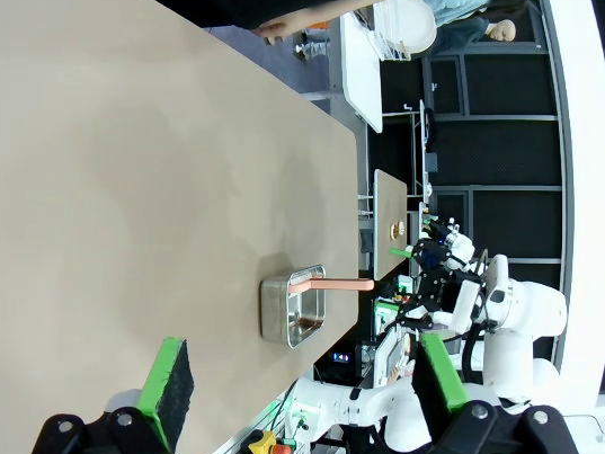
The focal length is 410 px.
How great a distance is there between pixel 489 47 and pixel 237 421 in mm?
4970

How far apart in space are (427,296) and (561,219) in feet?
13.94

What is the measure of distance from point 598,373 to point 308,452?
13.239 feet

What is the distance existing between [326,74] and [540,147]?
253.1 cm

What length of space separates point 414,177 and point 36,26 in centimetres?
461.9

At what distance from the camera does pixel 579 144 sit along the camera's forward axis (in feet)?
11.81

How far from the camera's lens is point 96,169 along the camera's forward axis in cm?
35.1

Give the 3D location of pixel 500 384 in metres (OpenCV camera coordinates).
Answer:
(0.361, 0.285, 0.646)

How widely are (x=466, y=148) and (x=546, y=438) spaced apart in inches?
188.97

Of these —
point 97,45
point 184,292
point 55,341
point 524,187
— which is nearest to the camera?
point 55,341

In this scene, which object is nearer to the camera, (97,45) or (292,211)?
(97,45)

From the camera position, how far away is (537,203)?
4.06m

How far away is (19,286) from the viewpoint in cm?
27.2

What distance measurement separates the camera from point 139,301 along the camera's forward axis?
404mm

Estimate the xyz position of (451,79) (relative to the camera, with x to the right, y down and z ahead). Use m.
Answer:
(1.779, -1.767, 4.462)

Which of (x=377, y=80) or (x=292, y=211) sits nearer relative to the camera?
(x=292, y=211)

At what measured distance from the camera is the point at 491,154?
4.29 m

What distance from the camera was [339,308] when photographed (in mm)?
1072

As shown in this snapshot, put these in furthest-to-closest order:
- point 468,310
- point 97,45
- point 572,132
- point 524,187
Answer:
1. point 524,187
2. point 572,132
3. point 468,310
4. point 97,45

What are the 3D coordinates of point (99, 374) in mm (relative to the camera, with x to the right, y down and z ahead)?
(-197, 143, 346)

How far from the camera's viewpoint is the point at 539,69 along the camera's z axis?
398.3cm

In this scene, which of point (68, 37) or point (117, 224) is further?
point (117, 224)

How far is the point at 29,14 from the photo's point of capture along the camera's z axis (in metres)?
0.26
